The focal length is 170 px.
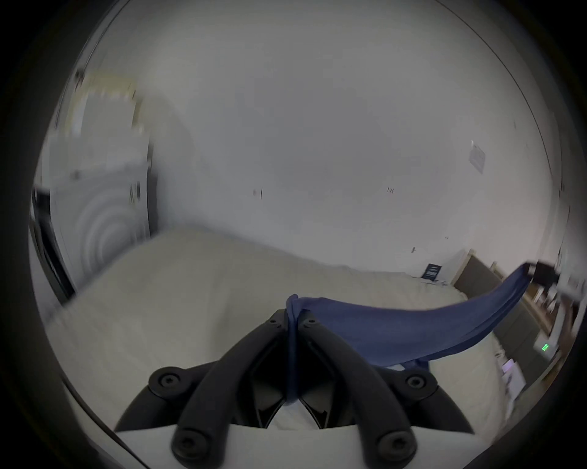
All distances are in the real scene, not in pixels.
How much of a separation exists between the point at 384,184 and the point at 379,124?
0.30 metres

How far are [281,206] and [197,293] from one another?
1.765 ft

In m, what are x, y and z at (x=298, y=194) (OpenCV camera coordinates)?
(0.020, -0.189, 0.802)

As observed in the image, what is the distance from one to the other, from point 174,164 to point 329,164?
799mm

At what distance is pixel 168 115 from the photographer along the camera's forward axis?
618 millimetres

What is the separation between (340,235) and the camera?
88.2cm

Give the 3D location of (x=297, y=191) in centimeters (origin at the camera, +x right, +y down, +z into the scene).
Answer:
(1.5, -20.3, 79.7)

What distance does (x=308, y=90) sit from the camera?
1.959 feet

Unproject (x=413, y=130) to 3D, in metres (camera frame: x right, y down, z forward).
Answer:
(0.612, -0.535, 0.644)

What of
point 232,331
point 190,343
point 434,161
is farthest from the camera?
point 434,161

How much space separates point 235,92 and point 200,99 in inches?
7.57

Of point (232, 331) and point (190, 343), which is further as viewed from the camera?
point (232, 331)

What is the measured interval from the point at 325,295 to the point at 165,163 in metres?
1.04

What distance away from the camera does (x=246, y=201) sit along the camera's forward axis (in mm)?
817

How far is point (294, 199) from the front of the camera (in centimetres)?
81.2

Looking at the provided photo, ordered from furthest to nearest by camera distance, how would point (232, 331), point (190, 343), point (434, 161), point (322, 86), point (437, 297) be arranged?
point (437, 297) > point (434, 161) > point (322, 86) > point (232, 331) > point (190, 343)

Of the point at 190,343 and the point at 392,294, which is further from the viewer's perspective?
the point at 392,294

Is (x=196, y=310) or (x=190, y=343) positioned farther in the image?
(x=196, y=310)

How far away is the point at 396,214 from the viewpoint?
32.84 inches

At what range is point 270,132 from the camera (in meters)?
0.69

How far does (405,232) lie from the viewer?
0.88 metres

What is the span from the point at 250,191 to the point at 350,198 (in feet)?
1.59

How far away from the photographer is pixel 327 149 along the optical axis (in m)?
0.71
